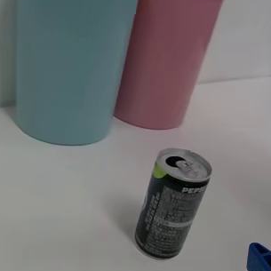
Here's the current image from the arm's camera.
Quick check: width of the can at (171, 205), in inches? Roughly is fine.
2
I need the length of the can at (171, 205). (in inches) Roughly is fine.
4
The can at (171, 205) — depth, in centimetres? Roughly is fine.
32
